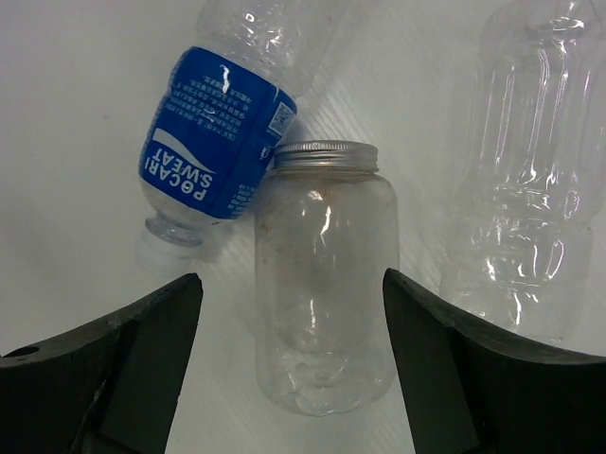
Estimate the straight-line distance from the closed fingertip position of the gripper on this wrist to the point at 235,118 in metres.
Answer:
0.079

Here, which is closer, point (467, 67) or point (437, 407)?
point (437, 407)

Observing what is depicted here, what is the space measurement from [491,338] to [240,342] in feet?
0.609

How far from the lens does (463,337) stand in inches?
3.19

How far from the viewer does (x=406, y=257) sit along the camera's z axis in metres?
0.226

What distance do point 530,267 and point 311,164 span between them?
14.7 centimetres

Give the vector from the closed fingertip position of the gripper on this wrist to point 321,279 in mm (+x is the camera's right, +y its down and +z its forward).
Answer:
(15, 10, 70)

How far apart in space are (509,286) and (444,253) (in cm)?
4.4

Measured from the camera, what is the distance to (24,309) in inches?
9.95

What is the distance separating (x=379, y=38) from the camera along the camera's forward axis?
0.713ft

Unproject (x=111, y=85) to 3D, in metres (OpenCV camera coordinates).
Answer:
(-0.122, -0.091, 0.234)

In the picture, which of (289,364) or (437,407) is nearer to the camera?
(437,407)

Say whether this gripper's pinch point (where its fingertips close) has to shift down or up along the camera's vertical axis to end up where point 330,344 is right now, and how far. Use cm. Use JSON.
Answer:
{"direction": "down", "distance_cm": 5.0}

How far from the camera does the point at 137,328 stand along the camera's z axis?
3.63 inches

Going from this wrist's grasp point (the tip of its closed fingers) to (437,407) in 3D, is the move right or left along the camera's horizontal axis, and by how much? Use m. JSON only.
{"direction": "right", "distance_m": 0.037}

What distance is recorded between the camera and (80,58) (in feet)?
0.769

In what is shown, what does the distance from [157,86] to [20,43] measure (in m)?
0.096

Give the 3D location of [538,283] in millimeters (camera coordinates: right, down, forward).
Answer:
(139, 32, 220)

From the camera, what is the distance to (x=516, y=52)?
0.695ft

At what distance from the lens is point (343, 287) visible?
8.74 inches

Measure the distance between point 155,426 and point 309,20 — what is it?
0.667ft

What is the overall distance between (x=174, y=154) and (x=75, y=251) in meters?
0.126

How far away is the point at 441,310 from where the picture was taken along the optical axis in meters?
0.100

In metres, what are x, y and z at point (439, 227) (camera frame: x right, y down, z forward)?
(0.080, -0.001, 0.222)
